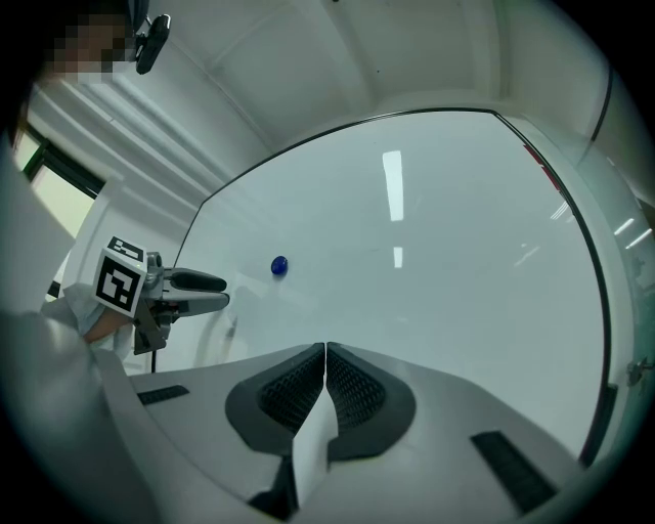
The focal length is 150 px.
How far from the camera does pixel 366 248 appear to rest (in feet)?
0.61

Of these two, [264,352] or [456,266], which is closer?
[456,266]

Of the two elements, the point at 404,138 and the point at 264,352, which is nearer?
the point at 264,352

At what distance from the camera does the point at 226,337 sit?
9.42 inches

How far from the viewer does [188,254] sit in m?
0.50

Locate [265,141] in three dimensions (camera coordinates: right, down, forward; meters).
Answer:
(-0.791, -1.635, 1.641)

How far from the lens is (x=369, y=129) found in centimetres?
28.9

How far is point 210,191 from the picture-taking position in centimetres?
100.8

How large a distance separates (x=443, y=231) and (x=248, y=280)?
303 millimetres

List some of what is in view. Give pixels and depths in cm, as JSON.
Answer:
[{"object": "magnet", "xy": [278, 267], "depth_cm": 22.4}]

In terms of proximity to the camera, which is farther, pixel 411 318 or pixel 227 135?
pixel 227 135

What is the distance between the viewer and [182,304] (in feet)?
0.51

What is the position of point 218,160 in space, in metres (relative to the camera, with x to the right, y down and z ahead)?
(-0.706, -0.698, 0.782)

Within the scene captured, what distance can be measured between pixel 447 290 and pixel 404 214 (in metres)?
0.10

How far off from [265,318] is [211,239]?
371 millimetres

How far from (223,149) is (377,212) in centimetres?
184.4

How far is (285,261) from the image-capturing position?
226mm

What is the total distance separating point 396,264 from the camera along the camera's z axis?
16.3cm
